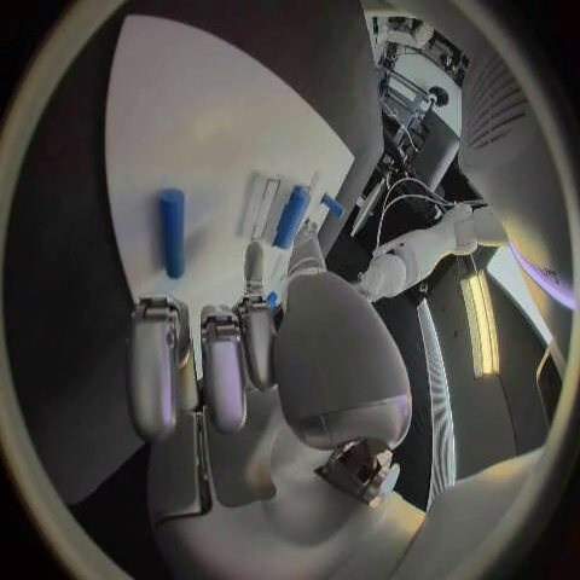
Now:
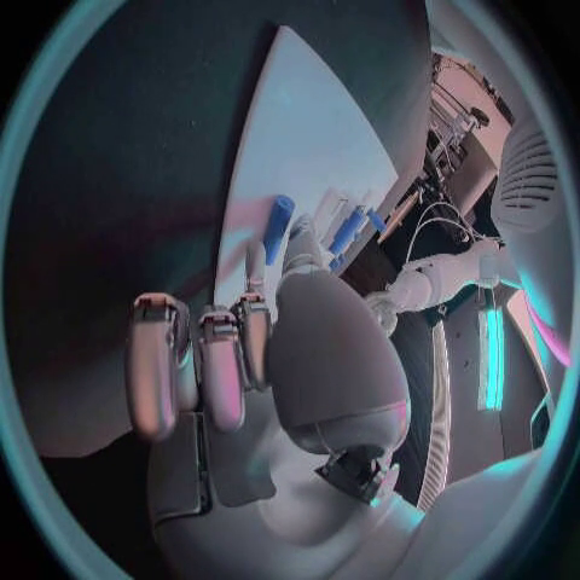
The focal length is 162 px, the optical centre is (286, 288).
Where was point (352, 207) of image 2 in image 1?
[289, 189]
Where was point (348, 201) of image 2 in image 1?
[281, 181]
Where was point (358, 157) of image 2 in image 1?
[286, 130]
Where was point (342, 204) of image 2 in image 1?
[274, 186]
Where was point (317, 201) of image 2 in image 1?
[240, 189]
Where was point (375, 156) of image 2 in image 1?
[312, 129]
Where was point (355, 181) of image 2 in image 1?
[292, 161]
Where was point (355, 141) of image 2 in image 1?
[276, 111]
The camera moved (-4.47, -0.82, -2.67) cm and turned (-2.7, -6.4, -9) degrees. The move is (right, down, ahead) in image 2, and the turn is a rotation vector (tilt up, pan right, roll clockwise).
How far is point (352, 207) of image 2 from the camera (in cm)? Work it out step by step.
Match in image 1: (289, 189)
Lens distortion: too large to triangulate
Depth by eye: about 17.5 cm
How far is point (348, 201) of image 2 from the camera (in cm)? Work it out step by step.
Match in image 1: (281, 181)
Lens distortion: too large to triangulate
Depth by eye: about 16.4 cm
